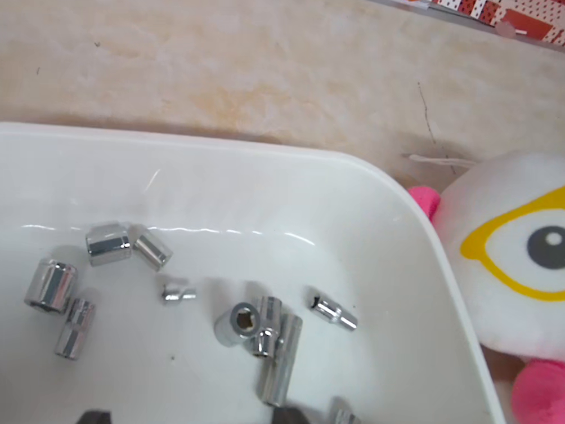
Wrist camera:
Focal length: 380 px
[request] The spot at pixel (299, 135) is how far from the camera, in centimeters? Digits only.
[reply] 29.8
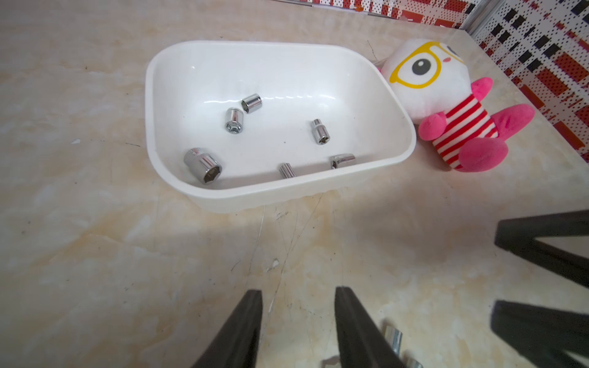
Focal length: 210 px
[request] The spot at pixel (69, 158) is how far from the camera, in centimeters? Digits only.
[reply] 19.4
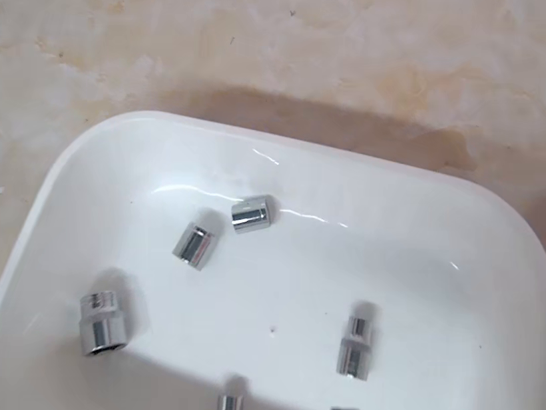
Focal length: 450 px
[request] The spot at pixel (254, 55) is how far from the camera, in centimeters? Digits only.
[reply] 31.9
